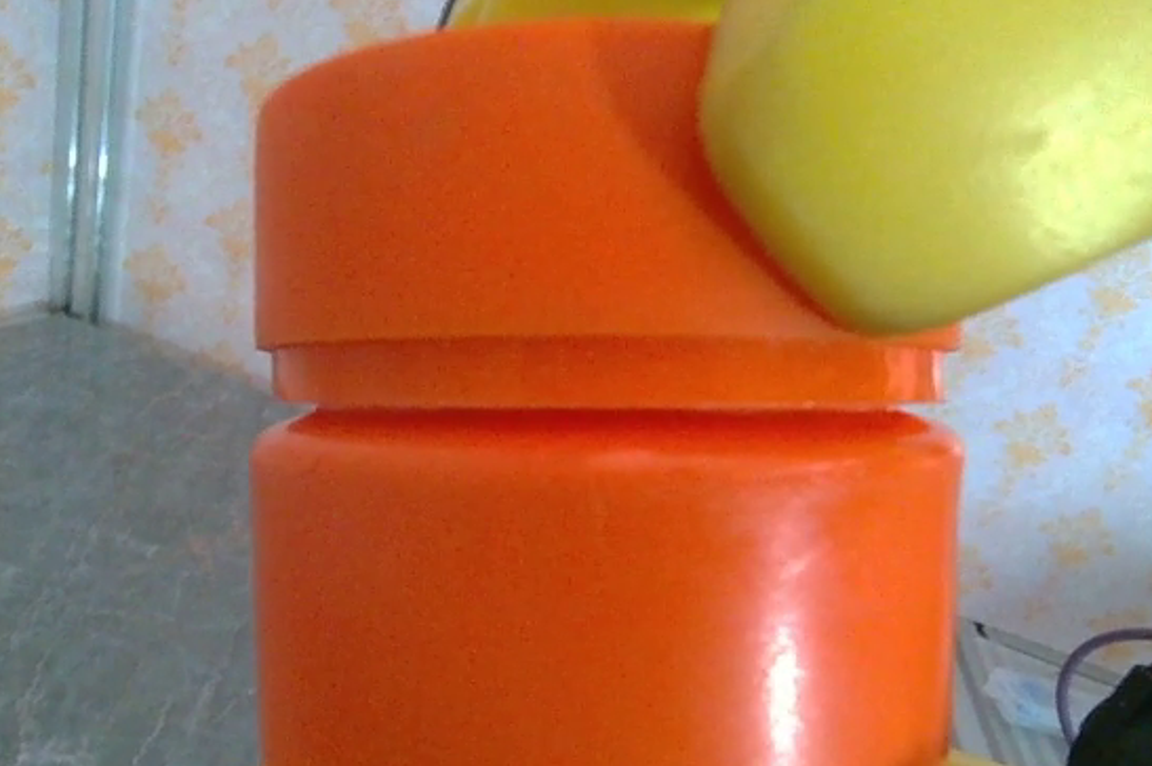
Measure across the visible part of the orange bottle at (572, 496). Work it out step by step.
Real span ~ 5.0 cm
Edges: (255, 496), (957, 496)
Apparent span = 957 - 255 = 702 px
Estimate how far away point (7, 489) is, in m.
0.44
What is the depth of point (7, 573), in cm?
38.7
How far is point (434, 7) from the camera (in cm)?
58.4
